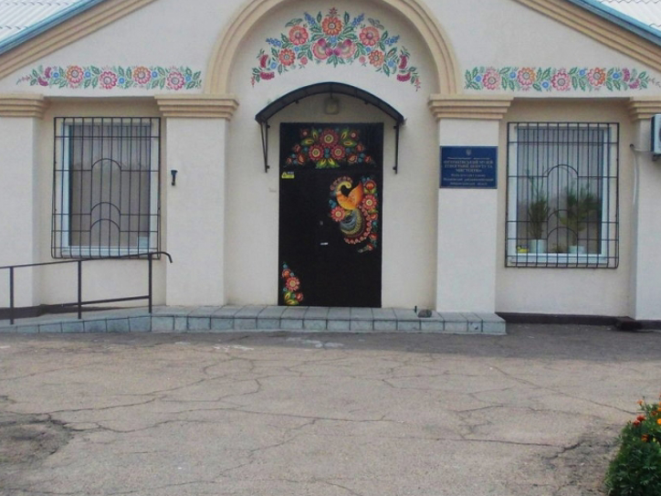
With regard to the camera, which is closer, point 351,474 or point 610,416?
point 351,474

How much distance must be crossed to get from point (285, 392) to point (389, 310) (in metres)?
4.93

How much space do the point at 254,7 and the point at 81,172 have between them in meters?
3.27

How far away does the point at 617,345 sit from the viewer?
35.9 ft

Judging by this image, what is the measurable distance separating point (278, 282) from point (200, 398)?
18.0 ft

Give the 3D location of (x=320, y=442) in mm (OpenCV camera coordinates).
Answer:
(-62, 1262, 6178)

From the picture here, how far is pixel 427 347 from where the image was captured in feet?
34.0

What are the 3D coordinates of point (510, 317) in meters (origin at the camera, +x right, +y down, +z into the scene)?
(2.39, 0.92, 12.69)

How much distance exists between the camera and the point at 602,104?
41.5 feet

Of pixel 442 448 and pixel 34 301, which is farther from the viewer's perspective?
pixel 34 301

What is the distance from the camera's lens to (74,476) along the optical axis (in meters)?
5.41

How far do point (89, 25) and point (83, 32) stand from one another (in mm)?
128

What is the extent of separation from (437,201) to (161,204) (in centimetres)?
372

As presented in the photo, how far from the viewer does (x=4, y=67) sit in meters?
12.5

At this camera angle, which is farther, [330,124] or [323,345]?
[330,124]

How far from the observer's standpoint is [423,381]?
8408 mm

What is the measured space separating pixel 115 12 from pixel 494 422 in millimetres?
8151

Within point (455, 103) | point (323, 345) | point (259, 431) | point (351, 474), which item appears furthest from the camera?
point (455, 103)

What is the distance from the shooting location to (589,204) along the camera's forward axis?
1280 cm

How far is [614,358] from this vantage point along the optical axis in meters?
9.99

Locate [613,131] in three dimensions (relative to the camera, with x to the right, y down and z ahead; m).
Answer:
(3.74, -1.53, 12.71)

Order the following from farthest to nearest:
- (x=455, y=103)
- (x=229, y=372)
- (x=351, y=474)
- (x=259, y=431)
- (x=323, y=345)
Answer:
(x=455, y=103) → (x=323, y=345) → (x=229, y=372) → (x=259, y=431) → (x=351, y=474)

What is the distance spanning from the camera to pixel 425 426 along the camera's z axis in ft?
21.9
